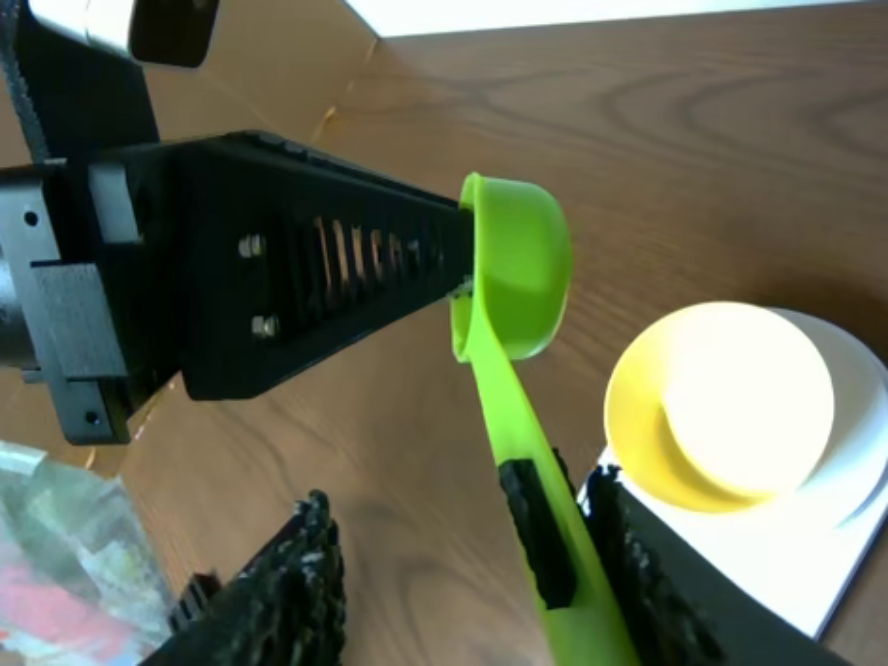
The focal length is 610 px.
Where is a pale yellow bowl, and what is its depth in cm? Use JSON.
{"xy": [721, 382], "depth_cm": 36.6}
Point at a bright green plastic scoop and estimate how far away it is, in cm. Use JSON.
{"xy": [512, 311], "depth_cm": 14.5}
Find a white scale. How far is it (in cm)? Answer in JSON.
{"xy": [789, 546], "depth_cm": 32.6}
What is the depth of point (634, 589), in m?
0.070
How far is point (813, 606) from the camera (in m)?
0.312
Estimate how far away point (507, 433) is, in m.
0.102
